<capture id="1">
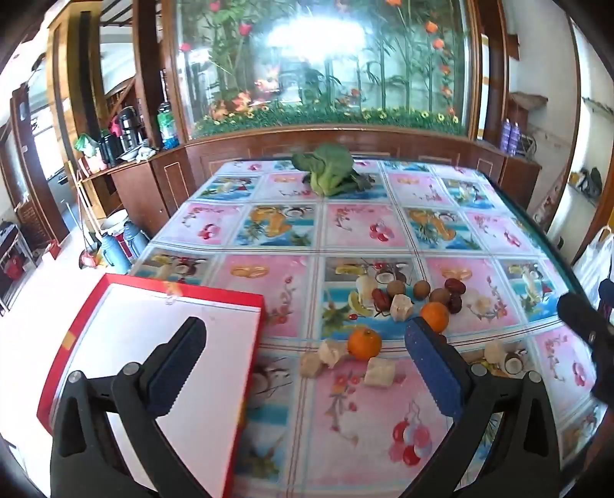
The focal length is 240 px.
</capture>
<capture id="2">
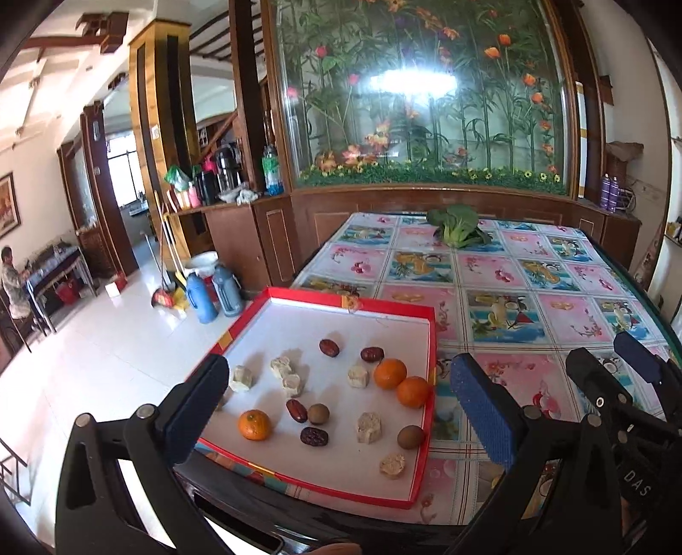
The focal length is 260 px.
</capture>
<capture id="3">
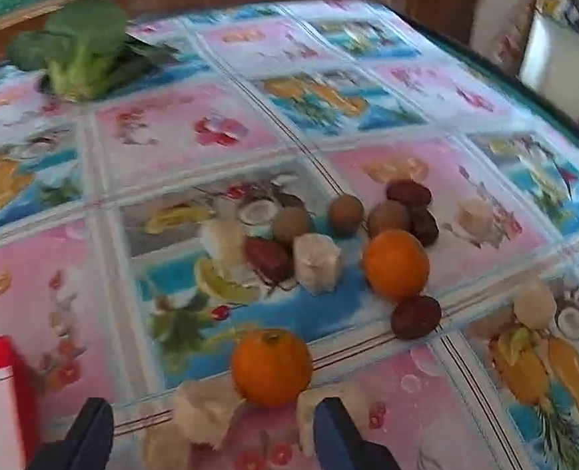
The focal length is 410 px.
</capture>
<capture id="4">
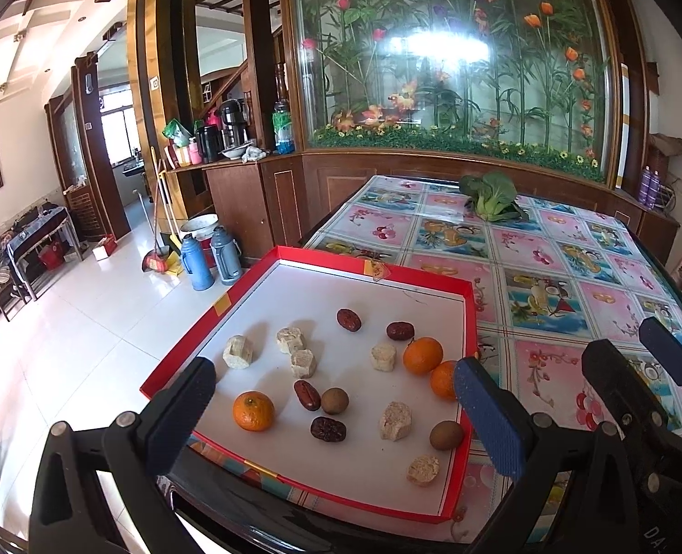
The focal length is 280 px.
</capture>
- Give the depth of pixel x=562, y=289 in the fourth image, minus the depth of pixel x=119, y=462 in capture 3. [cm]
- 18.3 cm
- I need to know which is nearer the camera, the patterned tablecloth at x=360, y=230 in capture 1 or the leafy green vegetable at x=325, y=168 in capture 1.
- the patterned tablecloth
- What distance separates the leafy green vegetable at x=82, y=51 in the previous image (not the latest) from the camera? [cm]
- 30.6 cm
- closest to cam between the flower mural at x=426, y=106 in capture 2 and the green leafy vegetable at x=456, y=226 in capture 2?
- the green leafy vegetable
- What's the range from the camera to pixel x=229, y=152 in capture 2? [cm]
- 154.1 cm
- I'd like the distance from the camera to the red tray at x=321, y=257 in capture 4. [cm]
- 35.5 cm
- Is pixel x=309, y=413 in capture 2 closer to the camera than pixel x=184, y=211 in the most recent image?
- yes
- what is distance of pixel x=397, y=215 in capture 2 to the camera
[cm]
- 76.4 cm
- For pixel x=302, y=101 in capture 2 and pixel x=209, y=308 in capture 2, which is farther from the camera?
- pixel x=209, y=308 in capture 2
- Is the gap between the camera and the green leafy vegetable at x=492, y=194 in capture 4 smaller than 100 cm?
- yes
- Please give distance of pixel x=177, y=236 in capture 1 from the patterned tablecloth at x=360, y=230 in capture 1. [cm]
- 30.4 cm
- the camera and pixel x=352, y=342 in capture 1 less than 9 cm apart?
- no
